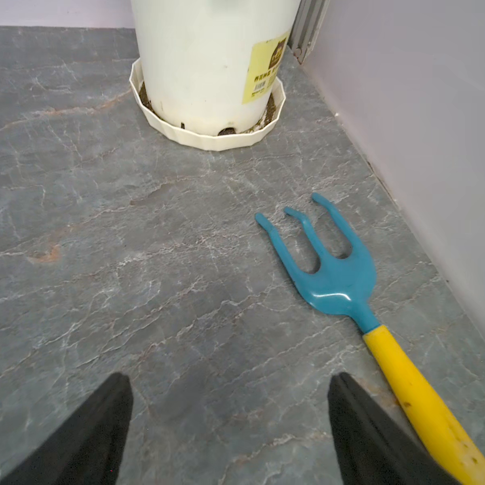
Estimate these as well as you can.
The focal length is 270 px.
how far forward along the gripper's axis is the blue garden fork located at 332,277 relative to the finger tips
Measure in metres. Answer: 0.111
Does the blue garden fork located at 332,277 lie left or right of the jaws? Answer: right
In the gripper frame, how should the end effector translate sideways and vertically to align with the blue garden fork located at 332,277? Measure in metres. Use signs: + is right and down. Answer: [0.079, 0.031]
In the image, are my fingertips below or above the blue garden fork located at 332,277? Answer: below
